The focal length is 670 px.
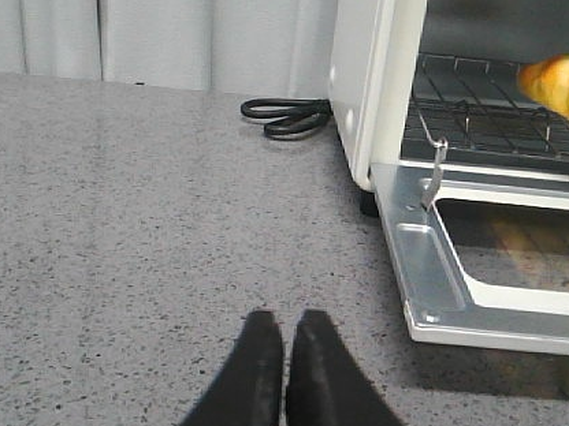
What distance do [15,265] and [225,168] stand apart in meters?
0.18

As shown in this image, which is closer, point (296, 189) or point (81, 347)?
point (81, 347)

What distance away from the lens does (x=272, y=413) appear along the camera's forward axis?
0.08m

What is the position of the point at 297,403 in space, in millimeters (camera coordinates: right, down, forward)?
(2, 26, 94)

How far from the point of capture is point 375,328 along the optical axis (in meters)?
0.33

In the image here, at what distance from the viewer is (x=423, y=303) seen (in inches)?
11.28

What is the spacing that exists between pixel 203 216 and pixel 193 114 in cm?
20.6

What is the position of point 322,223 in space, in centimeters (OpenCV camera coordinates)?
(2.4, 0.6, 42.8)

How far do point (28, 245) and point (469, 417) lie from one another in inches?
9.50

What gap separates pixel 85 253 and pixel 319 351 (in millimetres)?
295

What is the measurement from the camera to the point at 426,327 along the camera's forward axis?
0.27 meters

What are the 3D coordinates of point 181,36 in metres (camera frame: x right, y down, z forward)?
(-0.101, -0.172, 0.648)

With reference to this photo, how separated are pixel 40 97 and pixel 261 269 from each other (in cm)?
33.5

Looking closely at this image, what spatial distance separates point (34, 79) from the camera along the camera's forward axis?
64.5 centimetres

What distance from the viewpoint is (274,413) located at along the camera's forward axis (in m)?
0.08

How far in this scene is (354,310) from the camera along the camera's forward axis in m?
0.34

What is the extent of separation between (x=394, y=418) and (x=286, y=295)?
0.27 metres

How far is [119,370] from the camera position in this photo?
0.29 m

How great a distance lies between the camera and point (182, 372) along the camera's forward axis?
290 mm

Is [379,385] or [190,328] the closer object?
[379,385]

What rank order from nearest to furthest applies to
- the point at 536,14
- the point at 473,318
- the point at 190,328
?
the point at 473,318, the point at 190,328, the point at 536,14

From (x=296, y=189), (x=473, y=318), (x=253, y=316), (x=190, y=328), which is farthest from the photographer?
(x=296, y=189)
